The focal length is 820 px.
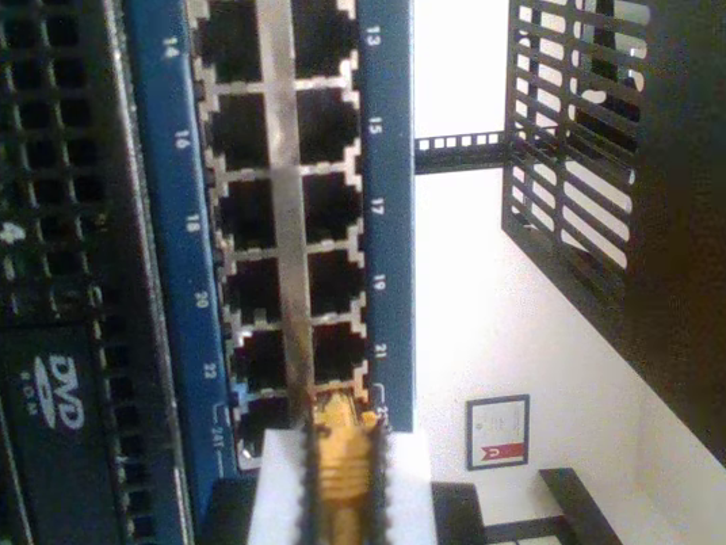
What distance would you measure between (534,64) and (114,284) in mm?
431

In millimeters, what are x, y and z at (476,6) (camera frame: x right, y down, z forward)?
(308, -725, 2260)

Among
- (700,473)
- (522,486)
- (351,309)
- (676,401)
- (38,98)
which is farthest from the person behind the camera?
(522,486)

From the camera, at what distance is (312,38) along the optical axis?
0.427 ft

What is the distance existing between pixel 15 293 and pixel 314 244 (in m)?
0.048

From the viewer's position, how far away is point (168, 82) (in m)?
0.127

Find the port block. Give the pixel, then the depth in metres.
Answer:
(278, 208), 0.138 metres

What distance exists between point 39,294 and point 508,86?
458mm

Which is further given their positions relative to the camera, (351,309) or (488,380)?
(488,380)

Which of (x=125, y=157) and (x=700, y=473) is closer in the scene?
(x=125, y=157)

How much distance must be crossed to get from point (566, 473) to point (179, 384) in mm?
3046

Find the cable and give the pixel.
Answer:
[340, 469]

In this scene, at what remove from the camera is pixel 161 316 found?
13.8 cm

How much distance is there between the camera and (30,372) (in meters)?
0.132

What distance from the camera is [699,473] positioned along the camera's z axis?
8.896 feet

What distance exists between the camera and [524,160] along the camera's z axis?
1.756 ft

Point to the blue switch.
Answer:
(390, 152)

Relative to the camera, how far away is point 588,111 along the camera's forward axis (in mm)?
429

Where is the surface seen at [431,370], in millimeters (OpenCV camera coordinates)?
(232, 333, 2796)

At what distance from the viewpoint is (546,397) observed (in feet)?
9.451
